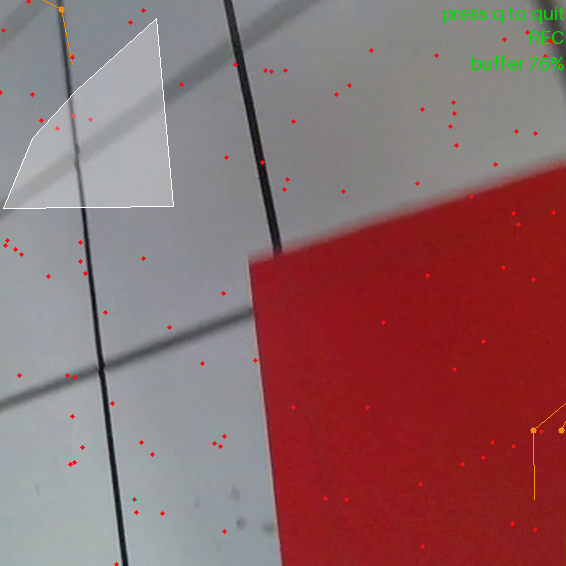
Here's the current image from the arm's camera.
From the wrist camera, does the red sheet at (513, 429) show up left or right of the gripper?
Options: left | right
right
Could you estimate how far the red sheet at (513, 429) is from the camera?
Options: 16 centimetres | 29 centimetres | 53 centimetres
16 centimetres
